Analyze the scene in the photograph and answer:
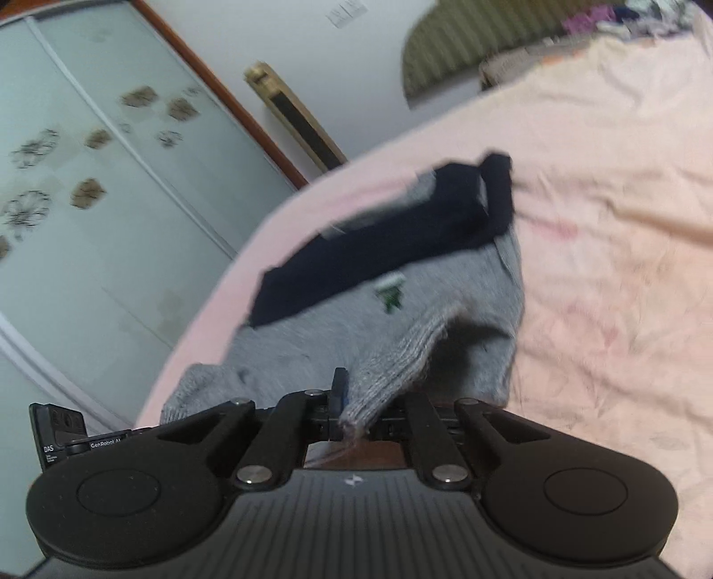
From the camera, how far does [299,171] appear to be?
181.3 centimetres

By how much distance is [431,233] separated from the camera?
35.6 cm

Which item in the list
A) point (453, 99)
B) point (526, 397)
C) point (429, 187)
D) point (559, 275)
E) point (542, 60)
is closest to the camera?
point (526, 397)

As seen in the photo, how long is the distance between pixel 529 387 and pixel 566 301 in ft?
0.227

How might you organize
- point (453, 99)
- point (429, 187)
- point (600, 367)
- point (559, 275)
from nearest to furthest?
point (600, 367) < point (559, 275) < point (429, 187) < point (453, 99)

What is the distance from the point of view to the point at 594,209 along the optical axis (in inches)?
9.19

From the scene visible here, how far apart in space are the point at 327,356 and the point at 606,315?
0.818ft

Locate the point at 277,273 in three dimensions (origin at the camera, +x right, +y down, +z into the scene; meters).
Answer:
(-0.134, -0.044, 0.562)

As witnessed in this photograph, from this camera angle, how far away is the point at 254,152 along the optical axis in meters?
1.648

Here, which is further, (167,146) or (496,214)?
(167,146)

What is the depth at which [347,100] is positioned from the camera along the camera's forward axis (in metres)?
1.464

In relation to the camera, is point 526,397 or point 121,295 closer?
point 526,397

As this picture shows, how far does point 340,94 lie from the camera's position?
1.445m

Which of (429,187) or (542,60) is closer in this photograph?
(429,187)

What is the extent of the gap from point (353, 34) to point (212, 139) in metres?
0.859

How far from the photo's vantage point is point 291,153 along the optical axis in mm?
1740

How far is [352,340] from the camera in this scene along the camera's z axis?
1.079 ft

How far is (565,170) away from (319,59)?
1.532 meters

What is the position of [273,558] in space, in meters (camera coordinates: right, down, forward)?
(-0.012, 0.037, 0.036)

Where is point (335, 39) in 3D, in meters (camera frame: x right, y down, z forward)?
(-0.096, -1.246, 1.245)

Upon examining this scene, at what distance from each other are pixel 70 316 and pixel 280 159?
1408mm

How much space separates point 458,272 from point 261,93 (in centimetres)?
145.7

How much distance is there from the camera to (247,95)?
4.968ft
